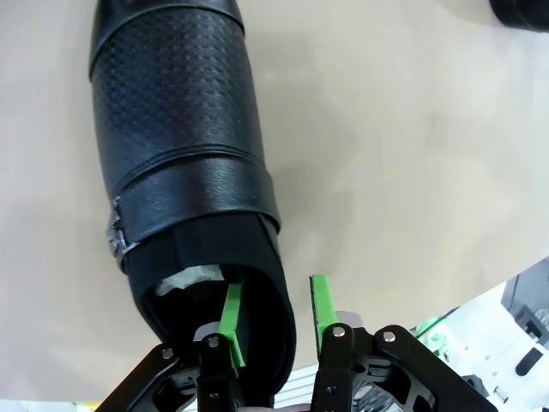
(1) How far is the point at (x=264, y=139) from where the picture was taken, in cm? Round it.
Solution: 19
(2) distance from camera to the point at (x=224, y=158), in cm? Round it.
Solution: 12
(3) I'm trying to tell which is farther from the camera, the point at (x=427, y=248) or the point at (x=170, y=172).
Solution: point at (x=427, y=248)
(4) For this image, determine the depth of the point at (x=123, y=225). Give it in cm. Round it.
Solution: 12
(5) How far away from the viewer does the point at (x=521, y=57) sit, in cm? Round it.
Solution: 20
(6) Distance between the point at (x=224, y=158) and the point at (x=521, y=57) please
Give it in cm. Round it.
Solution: 30
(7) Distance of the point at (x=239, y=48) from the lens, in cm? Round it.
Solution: 13
